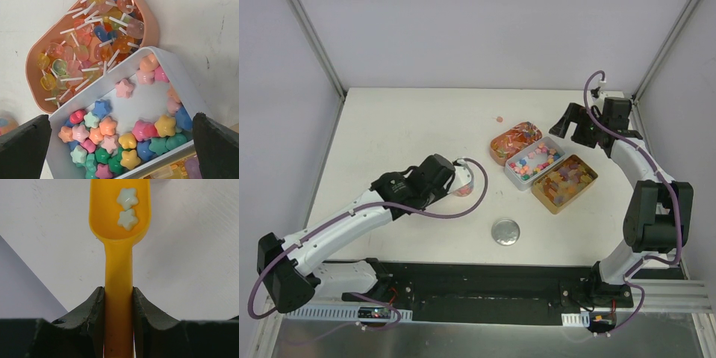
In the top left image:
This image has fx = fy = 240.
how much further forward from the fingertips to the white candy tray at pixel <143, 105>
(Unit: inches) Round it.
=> 4 inches
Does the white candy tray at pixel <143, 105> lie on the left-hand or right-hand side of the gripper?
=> right
